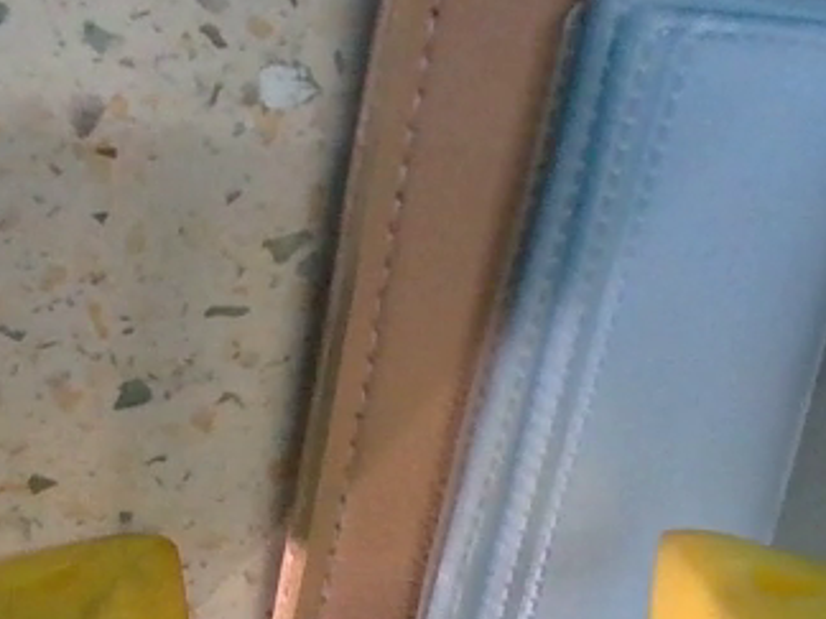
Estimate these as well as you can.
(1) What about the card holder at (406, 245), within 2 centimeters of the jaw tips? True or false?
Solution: false
